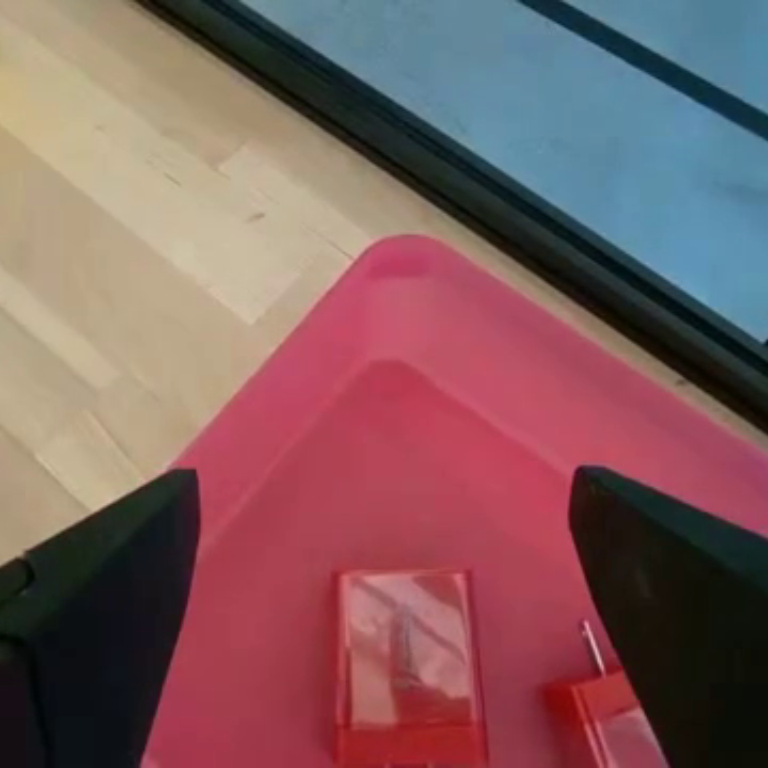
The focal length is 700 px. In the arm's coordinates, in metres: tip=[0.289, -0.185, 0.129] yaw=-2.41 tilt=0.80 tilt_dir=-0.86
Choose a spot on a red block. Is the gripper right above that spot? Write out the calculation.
Red block: at (402, 656)
Going straight down, the gripper lands at: (356, 602)
Error right in the image ≈ 0.014 m
Error up in the image ≈ -0.015 m
Image right, in the arm's axes = (cos(yaw), sin(yaw)) = (cos(-2.41), sin(-2.41)) = (-0.744, -0.668)
Image up, in the arm's axes = (-sin(yaw), cos(yaw)) = (0.668, -0.744)
Move = error right × image right + error up × image up = 0.014 × (-0.744, -0.668) + (-0.015) × (0.668, -0.744) = (-0.020, 0.002) m
New position = tip + move = (0.289, -0.185) + (-0.020, 0.002) = (0.269, -0.183) m
Distance to move = √((-0.020)² + 0.002²) = 0.02010 m
Lined up (within 0.02 m)? 0.02010 ≥ 0.02, so no
